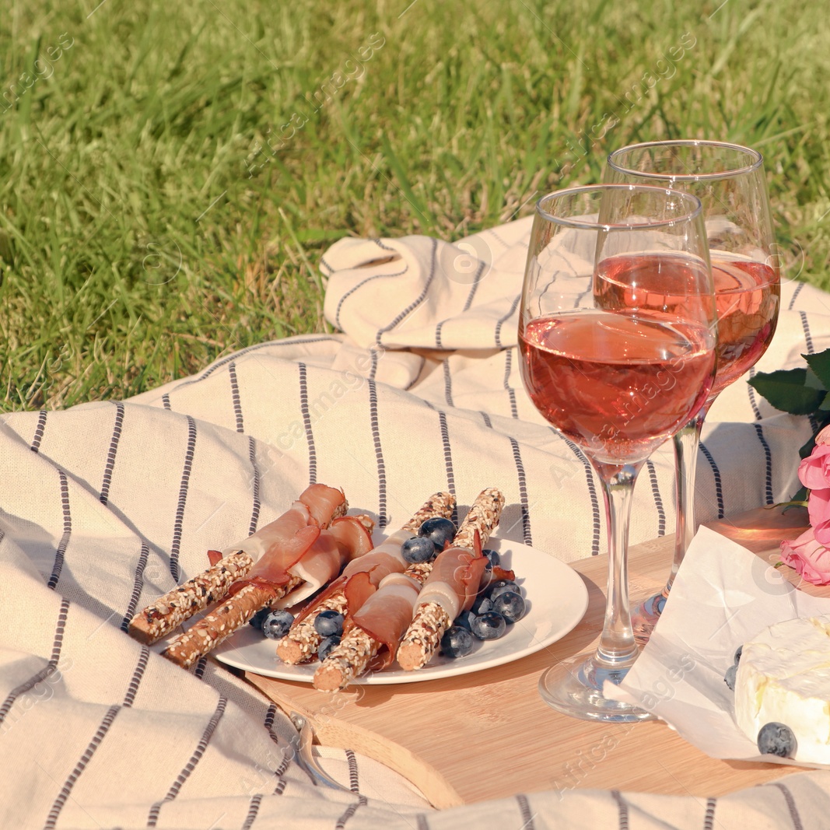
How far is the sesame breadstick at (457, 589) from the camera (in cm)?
96.3
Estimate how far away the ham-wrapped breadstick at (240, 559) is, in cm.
101.6
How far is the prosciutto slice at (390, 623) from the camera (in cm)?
98.1
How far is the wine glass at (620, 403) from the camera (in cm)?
90.2
